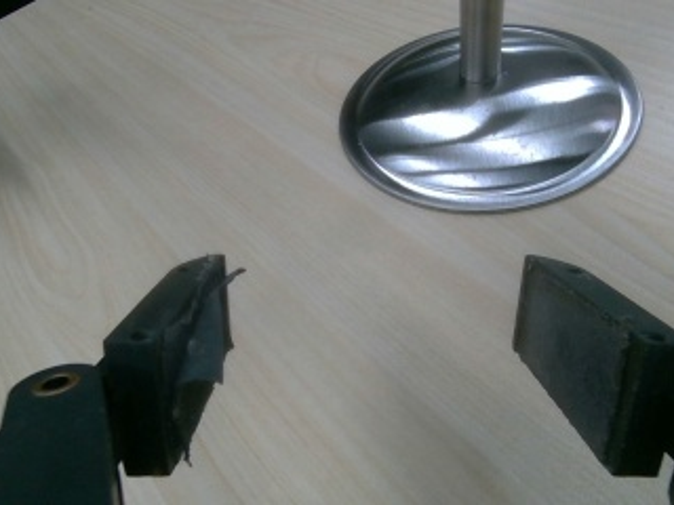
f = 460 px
Prompt: Find the distance between the point at (x=15, y=331) and the camera. Roughly is fine. Reply in plain English.
Response: About 0.22 meters.

Prompt: Say the depth of the point at (x=510, y=457). Roughly is fine. Reply in plain English.
Response: Maybe 0.15 meters.

Prompt: How far off is the point at (x=239, y=354) from the point at (x=510, y=457)? Roughly is fine. Reply in plain English.
Response: They're about 0.11 meters apart.

Prompt: Which is nearer to the camera, would you say: the point at (x=53, y=167) or the point at (x=249, y=234)? Reply in plain English.
Response: The point at (x=249, y=234) is closer to the camera.

Prompt: please estimate depth for the point at (x=239, y=354)
Roughly is fine. Reply in plain English.
Response: Depth: 0.19 meters.

Prompt: Estimate the true distance between the point at (x=192, y=203) and the point at (x=649, y=407). Roughly is fine. Reply in plain English.
Response: Around 0.22 meters.

Prompt: Which has more distance from the camera: the point at (x=192, y=203) or the point at (x=649, y=407)? Reply in plain English.
Response: the point at (x=192, y=203)

